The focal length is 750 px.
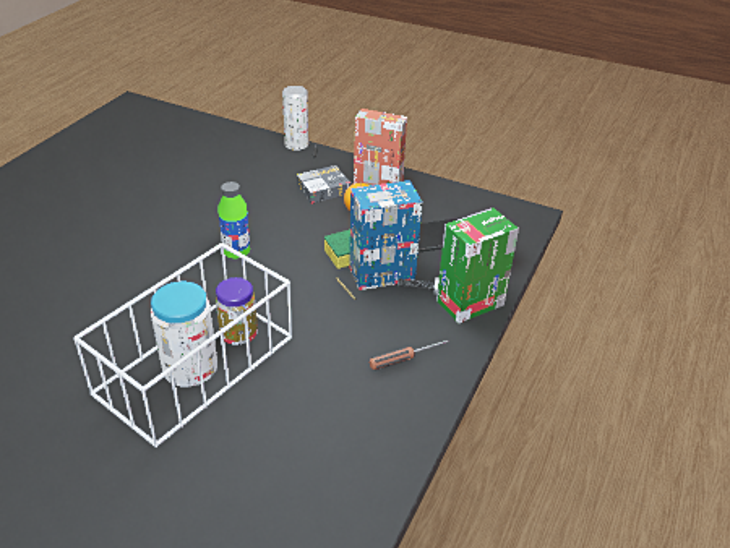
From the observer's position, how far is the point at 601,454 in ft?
7.01

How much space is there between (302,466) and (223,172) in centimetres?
75.7

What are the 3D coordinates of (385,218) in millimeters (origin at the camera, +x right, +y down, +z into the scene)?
(33, -90, 1200)

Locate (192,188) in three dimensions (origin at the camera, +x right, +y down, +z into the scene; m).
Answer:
(-0.352, -0.174, 1.511)

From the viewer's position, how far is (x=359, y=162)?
1.47m

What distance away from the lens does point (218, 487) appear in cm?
98.0

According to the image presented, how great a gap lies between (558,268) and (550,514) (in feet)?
3.43

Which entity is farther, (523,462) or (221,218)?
(523,462)

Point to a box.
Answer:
[476, 265]

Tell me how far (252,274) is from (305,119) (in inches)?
17.53

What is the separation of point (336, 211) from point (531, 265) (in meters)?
0.39

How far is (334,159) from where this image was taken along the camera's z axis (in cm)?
161.2

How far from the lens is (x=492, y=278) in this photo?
1.20m

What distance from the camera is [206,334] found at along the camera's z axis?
3.493 ft

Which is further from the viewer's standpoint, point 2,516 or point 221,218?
point 221,218

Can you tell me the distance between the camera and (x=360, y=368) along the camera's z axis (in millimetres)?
1147

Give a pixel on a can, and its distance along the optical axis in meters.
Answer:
(296, 117), 1.579 meters

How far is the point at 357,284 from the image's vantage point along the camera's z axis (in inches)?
50.71

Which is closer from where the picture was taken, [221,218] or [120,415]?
[120,415]
